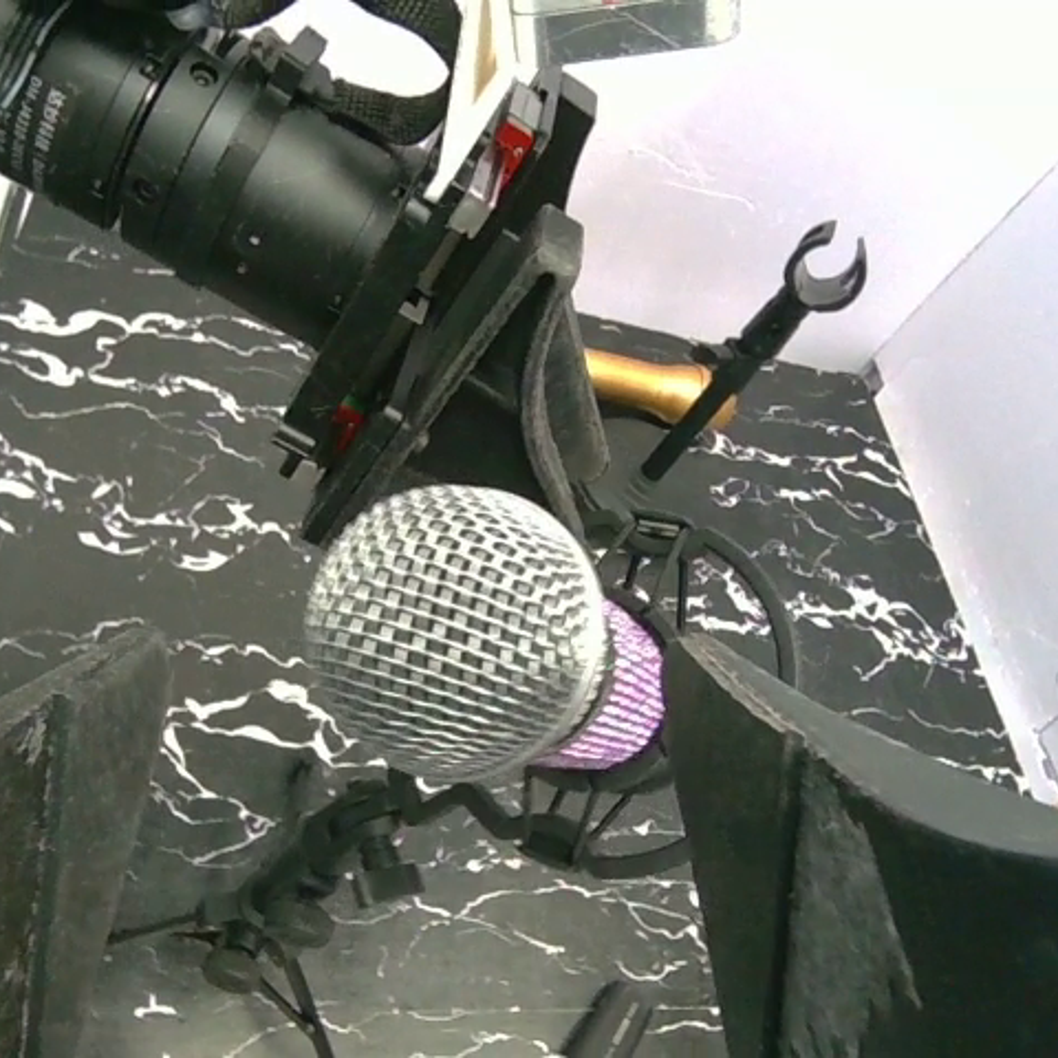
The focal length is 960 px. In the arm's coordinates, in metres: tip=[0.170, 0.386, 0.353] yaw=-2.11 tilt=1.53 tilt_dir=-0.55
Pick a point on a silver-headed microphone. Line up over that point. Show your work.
Silver-headed microphone: pixel (490, 671)
Spot straight below the gripper: (408, 657)
Offset right in the image ~ 0.012 m
Offset up in the image ~ -0.002 m
Image right, in the arm's axes = (cos(yaw), sin(yaw)) = (cos(-2.11), sin(-2.11)) = (-0.513, -0.858)
Image up, in the arm's axes = (-sin(yaw), cos(yaw)) = (0.858, -0.513)
Move = offset right * image right + offset up * image up = 0.012 * (-0.513, -0.858) + (-0.002) * (0.858, -0.513) = (-0.008, -0.009) m
Goal = tip + move = (0.170, 0.386) + (-0.008, -0.009) = (0.162, 0.377) m
Length of the move = sqrt((-0.008)**2 + (-0.009)**2) = 0.012 m
Lined up to begin with (within 0.02 m)? 0.012 < 0.02, so yes
